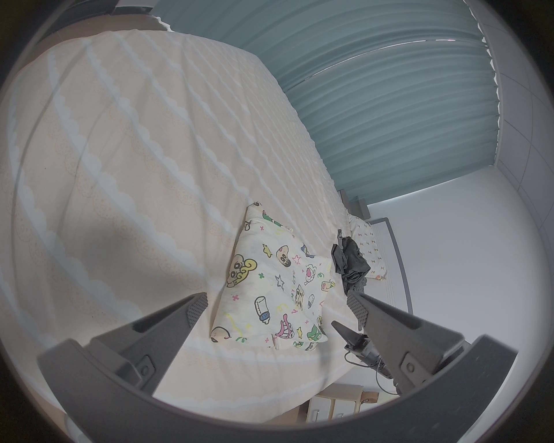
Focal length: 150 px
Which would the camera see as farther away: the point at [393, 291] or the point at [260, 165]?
The point at [393, 291].
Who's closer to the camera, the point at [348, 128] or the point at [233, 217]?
The point at [233, 217].
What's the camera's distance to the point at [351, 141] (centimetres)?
126.5 centimetres.
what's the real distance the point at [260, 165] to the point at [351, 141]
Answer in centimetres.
137.3 centimetres.
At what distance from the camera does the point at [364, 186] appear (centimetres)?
165.9 centimetres.
